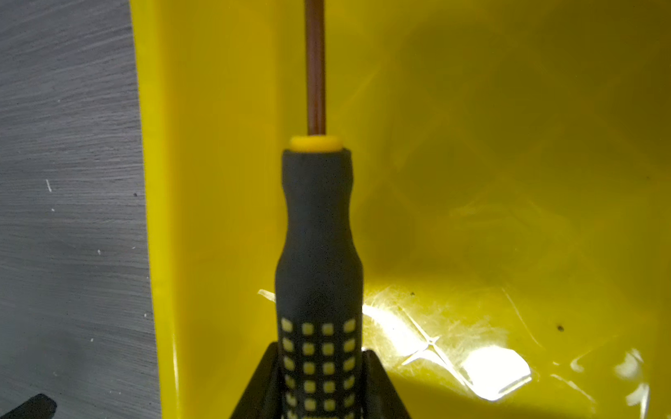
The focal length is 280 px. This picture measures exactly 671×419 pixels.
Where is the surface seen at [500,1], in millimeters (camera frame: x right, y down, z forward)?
(64, -76, 105)

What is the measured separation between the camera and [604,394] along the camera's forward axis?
4.50 inches

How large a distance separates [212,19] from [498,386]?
0.18 meters

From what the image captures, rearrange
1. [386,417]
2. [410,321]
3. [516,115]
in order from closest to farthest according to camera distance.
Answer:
[386,417] → [516,115] → [410,321]

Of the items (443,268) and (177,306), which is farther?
(443,268)

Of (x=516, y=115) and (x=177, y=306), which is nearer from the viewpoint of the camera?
(x=177, y=306)

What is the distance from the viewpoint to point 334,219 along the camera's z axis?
6.7 centimetres

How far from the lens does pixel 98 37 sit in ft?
0.58

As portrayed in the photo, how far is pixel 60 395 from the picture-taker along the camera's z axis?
256 mm

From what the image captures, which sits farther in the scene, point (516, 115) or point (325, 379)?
point (516, 115)

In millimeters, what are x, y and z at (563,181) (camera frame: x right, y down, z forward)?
(89, -10, 108)

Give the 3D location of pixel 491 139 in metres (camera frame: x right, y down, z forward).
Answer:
(0.064, -0.027, 0.113)

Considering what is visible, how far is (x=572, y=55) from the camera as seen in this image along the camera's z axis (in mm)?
101

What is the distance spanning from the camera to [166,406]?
0.309ft

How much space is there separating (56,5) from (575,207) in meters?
0.33

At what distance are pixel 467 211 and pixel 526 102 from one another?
1.81 inches

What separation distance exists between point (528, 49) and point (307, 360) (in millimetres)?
128

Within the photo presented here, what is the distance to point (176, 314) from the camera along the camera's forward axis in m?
0.09

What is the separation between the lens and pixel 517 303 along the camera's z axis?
0.12 m

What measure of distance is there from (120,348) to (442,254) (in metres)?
0.25

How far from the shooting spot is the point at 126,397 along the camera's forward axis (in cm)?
22.3

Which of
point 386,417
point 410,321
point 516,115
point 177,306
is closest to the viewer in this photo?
point 386,417

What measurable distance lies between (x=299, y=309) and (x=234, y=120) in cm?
7.0
